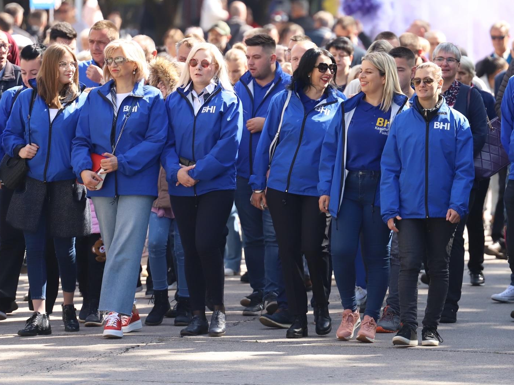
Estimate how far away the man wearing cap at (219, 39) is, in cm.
2675.0
